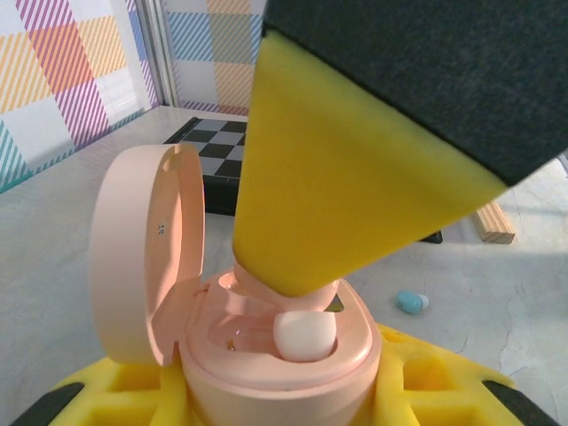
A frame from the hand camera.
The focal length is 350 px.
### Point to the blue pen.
I can't tell, because I don't see any blue pen.

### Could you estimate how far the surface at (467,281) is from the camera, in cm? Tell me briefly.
Looks like 32.2 cm.

